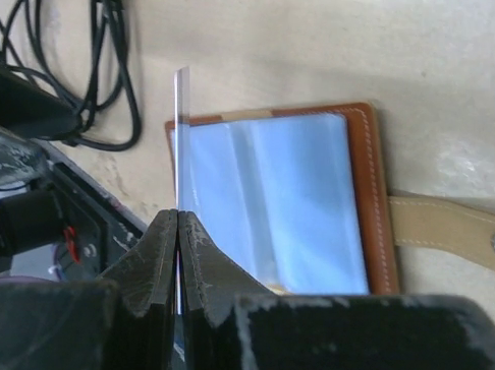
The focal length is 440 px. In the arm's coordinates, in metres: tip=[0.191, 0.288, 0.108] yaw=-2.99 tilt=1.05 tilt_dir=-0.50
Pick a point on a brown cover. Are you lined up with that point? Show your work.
Brown cover: pixel (364, 132)
Where the gripper would land if lowered vertically: (330, 178)
Error right in the image ≈ 0.010 m
Error up in the image ≈ 0.022 m
Image right, in the arm's axes = (cos(yaw), sin(yaw)) = (cos(-2.99), sin(-2.99)) = (-0.989, -0.151)
Image up, in the arm's axes = (-sin(yaw), cos(yaw)) = (0.151, -0.989)
Move = error right * image right + error up * image up = 0.010 * (-0.989, -0.151) + 0.022 * (0.151, -0.989) = (-0.007, -0.023) m
New position = tip + move = (0.191, 0.288) + (-0.007, -0.023) = (0.184, 0.265) m
Distance to move = sqrt((-0.007)^2 + (-0.023)^2) = 0.024 m
Lined up (within 0.02 m)? 0.024 >= 0.02, so no
